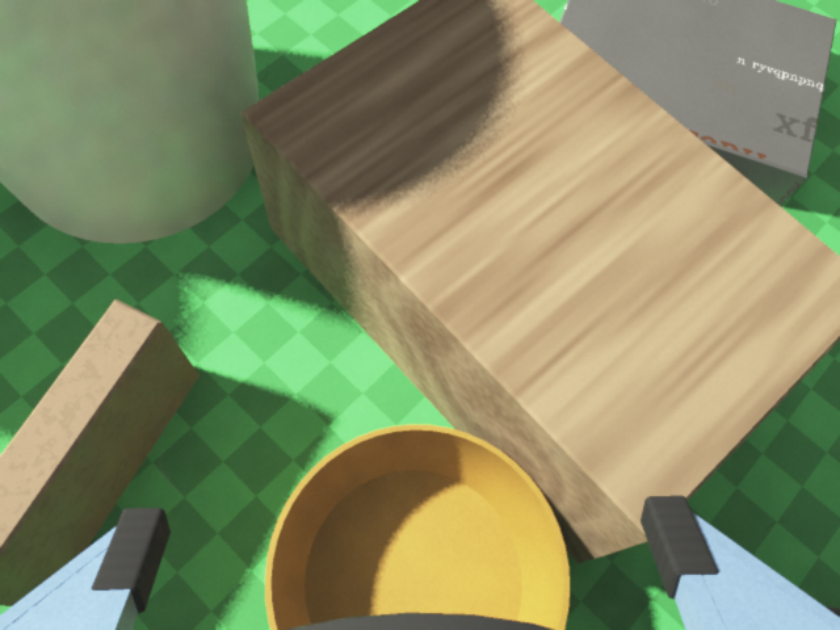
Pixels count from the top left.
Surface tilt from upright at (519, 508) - 16°
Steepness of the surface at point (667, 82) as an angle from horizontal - 0°
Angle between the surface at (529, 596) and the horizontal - 69°
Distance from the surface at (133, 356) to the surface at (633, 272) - 0.120 metres
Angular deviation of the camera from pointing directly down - 23°
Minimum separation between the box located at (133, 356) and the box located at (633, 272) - 0.046 metres
